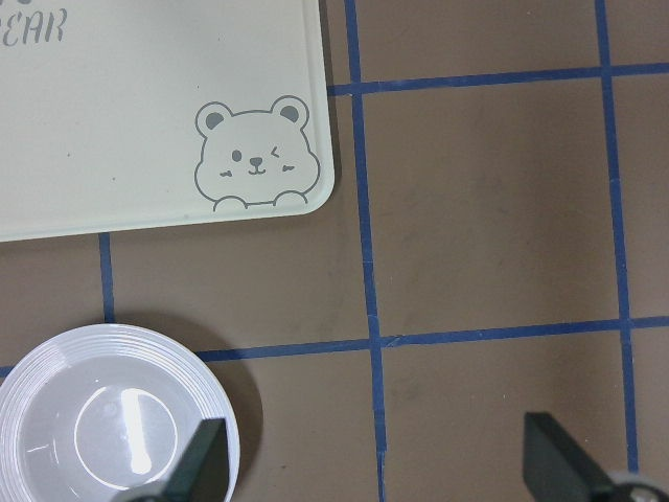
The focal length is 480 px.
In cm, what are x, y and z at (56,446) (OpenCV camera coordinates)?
(-25.9, 18.1, 43.8)

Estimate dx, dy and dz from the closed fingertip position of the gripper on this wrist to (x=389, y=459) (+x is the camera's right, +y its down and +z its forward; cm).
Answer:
(3.5, 14.0, 29.5)

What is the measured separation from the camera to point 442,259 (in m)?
0.45

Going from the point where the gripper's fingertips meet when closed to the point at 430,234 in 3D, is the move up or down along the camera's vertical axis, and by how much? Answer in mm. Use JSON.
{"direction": "up", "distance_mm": 72}

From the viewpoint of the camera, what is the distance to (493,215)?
17.89 inches

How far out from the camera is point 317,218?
0.45 meters

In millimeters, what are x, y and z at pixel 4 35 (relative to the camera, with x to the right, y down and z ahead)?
(-311, -197, 443)

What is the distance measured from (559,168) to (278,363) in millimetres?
321

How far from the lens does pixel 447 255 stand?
0.45 m

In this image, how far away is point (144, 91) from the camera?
44.5 cm

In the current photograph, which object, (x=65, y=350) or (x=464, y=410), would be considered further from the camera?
(x=464, y=410)

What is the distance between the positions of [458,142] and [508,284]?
0.14 m

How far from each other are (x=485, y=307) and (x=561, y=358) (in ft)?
0.29

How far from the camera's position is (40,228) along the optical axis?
444 mm

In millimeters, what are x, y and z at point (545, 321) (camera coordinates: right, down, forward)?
(193, 70, 456)

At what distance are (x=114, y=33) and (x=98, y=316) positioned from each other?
0.26 m

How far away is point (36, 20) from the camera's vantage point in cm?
44.4

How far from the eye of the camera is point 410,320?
45.4cm

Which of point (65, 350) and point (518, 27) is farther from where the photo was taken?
point (518, 27)

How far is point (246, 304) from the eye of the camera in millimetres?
451

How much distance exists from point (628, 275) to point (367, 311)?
0.821ft

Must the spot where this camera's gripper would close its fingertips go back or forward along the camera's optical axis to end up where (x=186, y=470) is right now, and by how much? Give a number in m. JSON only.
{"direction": "back", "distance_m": 0.044}

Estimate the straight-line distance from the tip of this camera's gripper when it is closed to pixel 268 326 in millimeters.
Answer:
303

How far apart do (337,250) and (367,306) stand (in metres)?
0.06
